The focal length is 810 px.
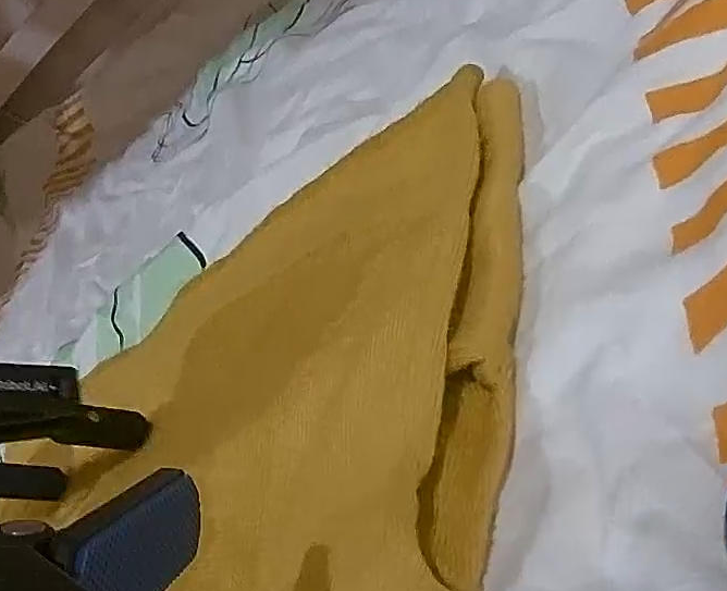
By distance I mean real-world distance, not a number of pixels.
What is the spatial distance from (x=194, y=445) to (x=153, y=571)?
17.3cm

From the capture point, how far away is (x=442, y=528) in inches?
6.81

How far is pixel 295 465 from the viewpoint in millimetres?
228

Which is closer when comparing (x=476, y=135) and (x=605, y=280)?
(x=605, y=280)

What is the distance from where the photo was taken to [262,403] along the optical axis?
26.3cm

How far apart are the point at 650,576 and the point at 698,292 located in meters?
0.067

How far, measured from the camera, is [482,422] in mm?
190

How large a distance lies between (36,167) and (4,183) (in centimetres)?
6.6

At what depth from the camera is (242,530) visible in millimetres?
226

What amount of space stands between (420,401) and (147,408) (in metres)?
0.183

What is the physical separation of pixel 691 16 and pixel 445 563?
185 millimetres

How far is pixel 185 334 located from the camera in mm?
362

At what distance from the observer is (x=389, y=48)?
0.443m

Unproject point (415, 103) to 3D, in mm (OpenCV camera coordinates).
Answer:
(22, -84, 348)

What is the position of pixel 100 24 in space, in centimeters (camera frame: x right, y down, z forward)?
(-42.5, -42.4, 119.3)

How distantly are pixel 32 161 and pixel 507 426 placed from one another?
112.8cm

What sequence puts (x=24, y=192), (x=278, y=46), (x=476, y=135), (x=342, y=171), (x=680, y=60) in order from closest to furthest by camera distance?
(x=680, y=60), (x=476, y=135), (x=342, y=171), (x=278, y=46), (x=24, y=192)

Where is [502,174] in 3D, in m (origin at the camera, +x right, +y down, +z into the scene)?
(0.043, -0.038, 0.250)

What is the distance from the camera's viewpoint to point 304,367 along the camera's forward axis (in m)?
0.258

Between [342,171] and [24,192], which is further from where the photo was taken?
[24,192]

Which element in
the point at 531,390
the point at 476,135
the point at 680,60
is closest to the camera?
the point at 531,390

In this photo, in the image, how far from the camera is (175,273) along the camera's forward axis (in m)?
0.433

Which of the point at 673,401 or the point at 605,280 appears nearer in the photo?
the point at 673,401
